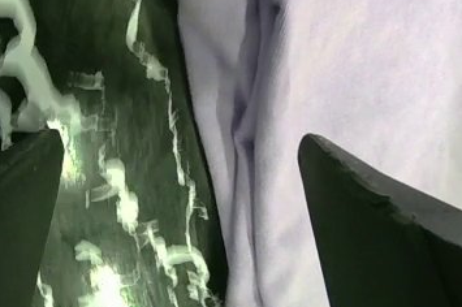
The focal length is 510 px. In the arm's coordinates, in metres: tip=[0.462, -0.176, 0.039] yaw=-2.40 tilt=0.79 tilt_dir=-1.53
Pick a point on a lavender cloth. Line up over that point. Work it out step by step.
Lavender cloth: pixel (414, 30)
Going straight down, the gripper lands at: (138, 120)
Offset right in the picture ≈ 0.101 m
Offset up in the picture ≈ 0.026 m
Picture right, in the arm's axes = (cos(yaw), sin(yaw)) = (cos(-2.40), sin(-2.40)) = (-0.737, -0.675)
Picture up, in the arm's axes = (-sin(yaw), cos(yaw)) = (0.675, -0.737)
Move = offset right × picture right + offset up × picture up = 0.101 × (-0.737, -0.675) + 0.026 × (0.675, -0.737) = (-0.057, -0.087) m
Target = tip + move = (0.462, -0.176) + (-0.057, -0.087) = (0.405, -0.263) m
Distance to move = √((-0.057)² + (-0.087)²) = 0.104 m
Lined up already (within 0.02 m)? 0.104 ≥ 0.02, so no
